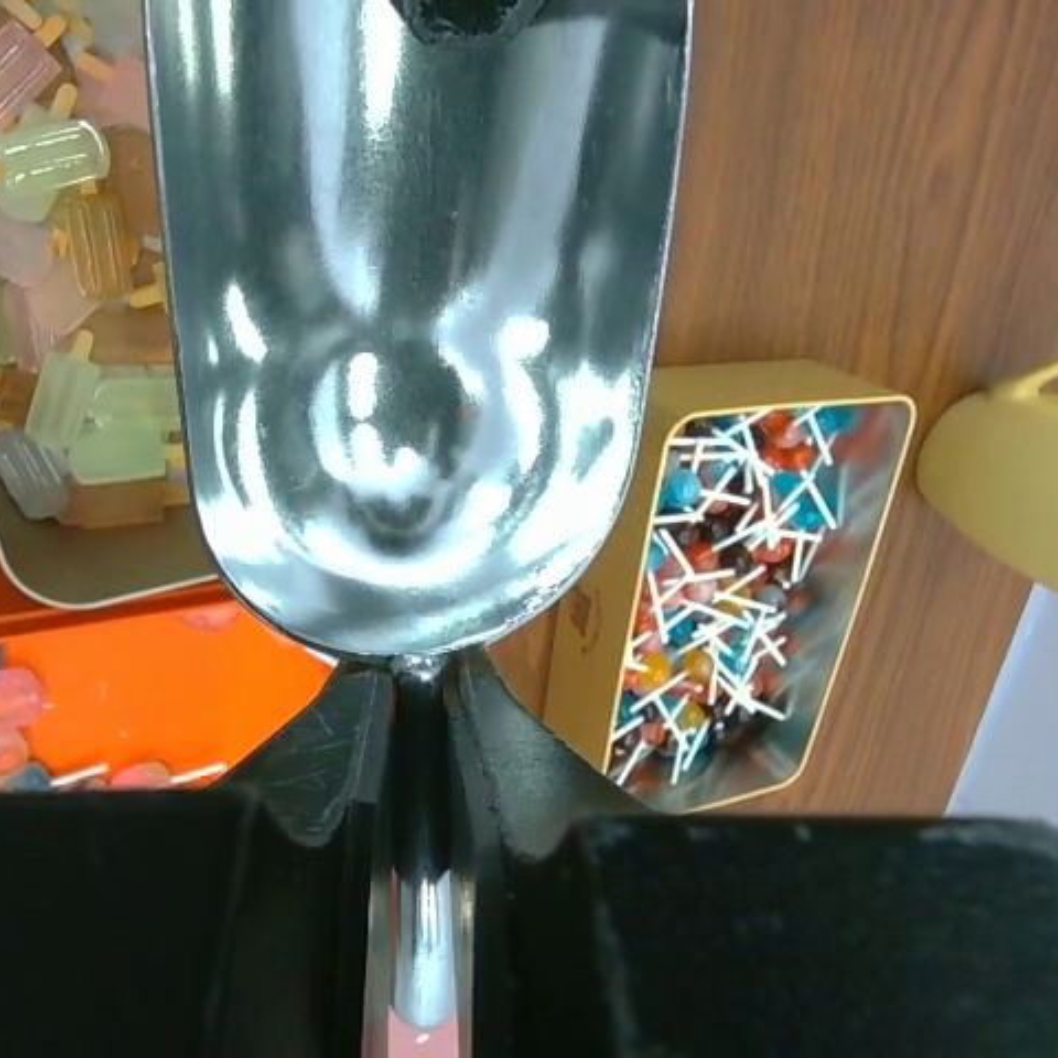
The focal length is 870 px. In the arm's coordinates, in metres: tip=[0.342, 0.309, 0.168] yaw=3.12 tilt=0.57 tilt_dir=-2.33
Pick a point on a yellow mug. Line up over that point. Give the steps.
Yellow mug: pixel (1017, 463)
Where the gripper would land: (233, 400)
Gap right in the image ≈ 0.317 m
Gap up in the image ≈ -0.051 m
Image right, in the arm's axes = (cos(yaw), sin(yaw)) = (cos(3.12), sin(3.12)) = (-1.000, 0.022)
Image up, in the arm's axes = (-sin(yaw), cos(yaw)) = (-0.022, -1.000)
Move = gap right × image right + gap up × image up = 0.317 × (-1.000, 0.022) + (-0.051) × (-0.022, -1.000) = (-0.316, 0.058) m
Goal = tip + move = (0.342, 0.309) + (-0.316, 0.058) = (0.026, 0.367) m
Length of the move = √((-0.316)² + 0.058²) = 0.321 m
Lined up already (within 0.02 m)? 0.321 ≥ 0.02, so no
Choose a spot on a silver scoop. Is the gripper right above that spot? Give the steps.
Silver scoop: pixel (415, 241)
Where the gripper would land: (233, 400)
Gap right in the image ≈ -0.011 m, after correcting for the viewing angle (in raw pixels, the point is right of the landing spot)
Gap up in the image ≈ 0.071 m
Image right, in the arm's axes = (cos(yaw), sin(yaw)) = (cos(3.12), sin(3.12)) = (-1.000, 0.022)
Image up, in the arm's axes = (-sin(yaw), cos(yaw)) = (-0.022, -1.000)
Move = gap right × image right + gap up × image up = -0.011 × (-1.000, 0.022) + 0.071 × (-0.022, -1.000) = (0.009, -0.071) m
Goal = tip + move = (0.342, 0.309) + (0.009, -0.071) = (0.351, 0.238) m
Length of the move = √(0.009² + (-0.071)²) = 0.072 m
Lined up (within 0.02 m)? 0.072 ≥ 0.02, so no
